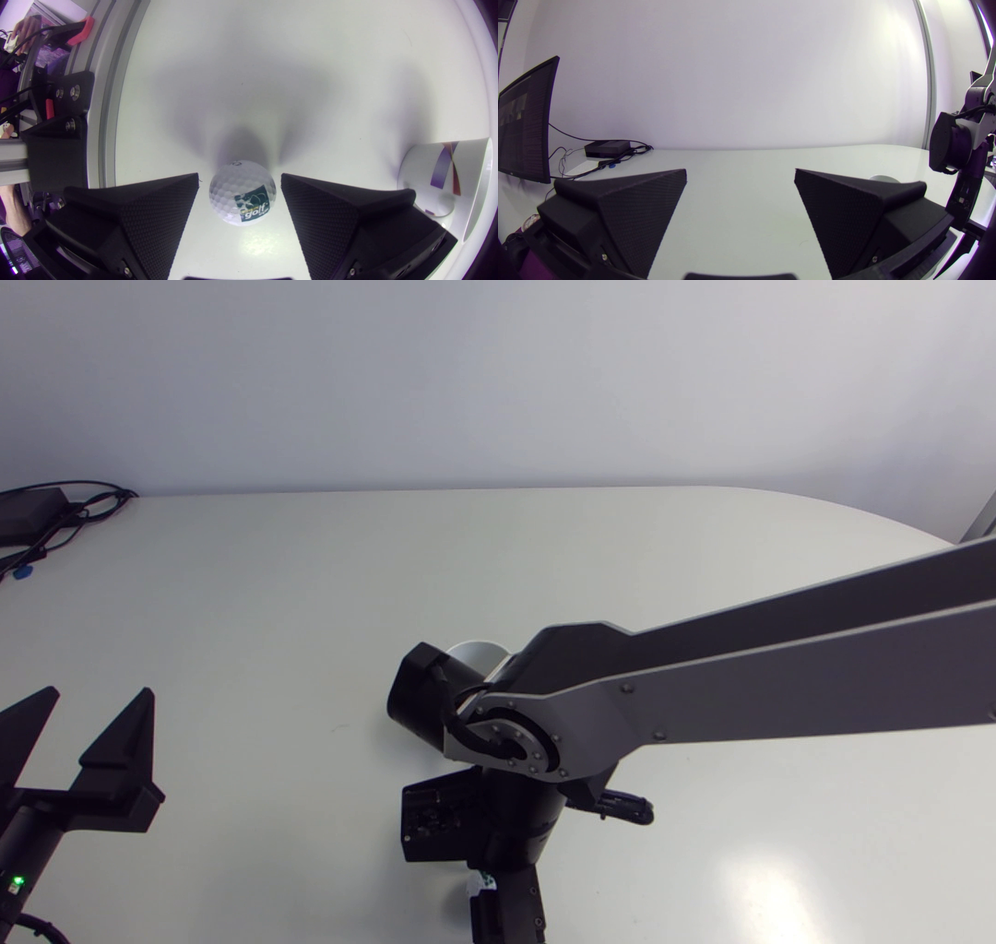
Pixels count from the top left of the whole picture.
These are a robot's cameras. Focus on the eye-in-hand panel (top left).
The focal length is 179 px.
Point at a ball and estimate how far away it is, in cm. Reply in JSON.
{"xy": [241, 193], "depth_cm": 9.1}
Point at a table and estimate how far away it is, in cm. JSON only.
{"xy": [272, 78], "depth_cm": 13.3}
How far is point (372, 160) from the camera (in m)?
0.124
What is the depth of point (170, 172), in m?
0.139
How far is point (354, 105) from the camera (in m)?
0.126
